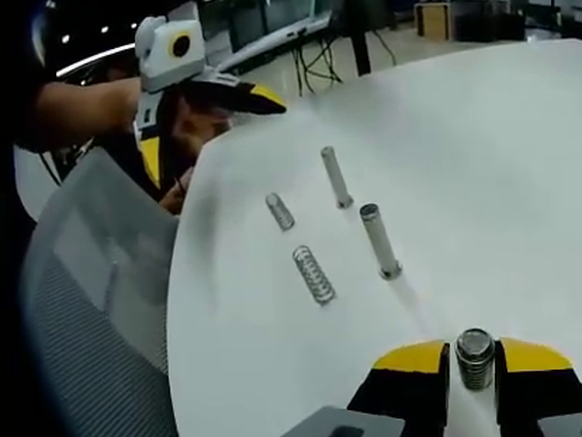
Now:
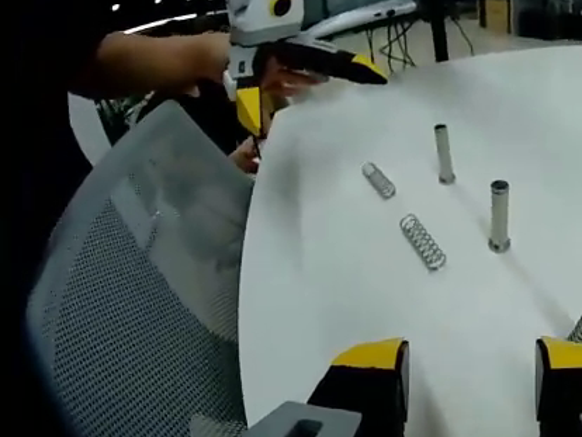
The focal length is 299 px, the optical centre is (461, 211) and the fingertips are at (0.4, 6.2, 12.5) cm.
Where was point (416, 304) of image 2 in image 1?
[310, 340]
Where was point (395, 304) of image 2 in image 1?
[290, 341]
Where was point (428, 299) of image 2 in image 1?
[319, 335]
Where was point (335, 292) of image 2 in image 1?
[240, 332]
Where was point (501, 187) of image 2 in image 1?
[370, 212]
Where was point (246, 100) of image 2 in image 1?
[147, 152]
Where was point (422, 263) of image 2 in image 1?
[313, 296]
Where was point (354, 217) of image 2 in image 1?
[257, 252]
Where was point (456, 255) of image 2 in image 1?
[346, 285]
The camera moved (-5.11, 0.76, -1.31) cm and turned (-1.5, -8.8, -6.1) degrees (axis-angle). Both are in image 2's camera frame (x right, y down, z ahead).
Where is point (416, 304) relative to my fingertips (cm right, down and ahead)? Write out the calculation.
Same point in image 1: (310, 340)
Lens distortion: too large to triangulate
Depth by eye ≈ 19.1 cm
Right of the camera ≈ -3.0 cm
Down from the camera ≈ 6.2 cm
From the fingertips = (right, down, depth) - fingertips = (-3.0, 6.2, 19.1) - (0.4, 6.2, 12.5) = (-3.4, 0.0, 6.6) cm
Between the fingers? no
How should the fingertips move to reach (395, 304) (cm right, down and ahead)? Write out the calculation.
Same point in image 1: (290, 341)
Lens distortion: too large to triangulate
Depth by eye ≈ 19.1 cm
Right of the camera ≈ -4.5 cm
Down from the camera ≈ 6.3 cm
From the fingertips = (right, down, depth) - fingertips = (-4.5, 6.3, 19.1) - (0.4, 6.2, 12.5) = (-4.9, 0.1, 6.6) cm
Between the fingers? no
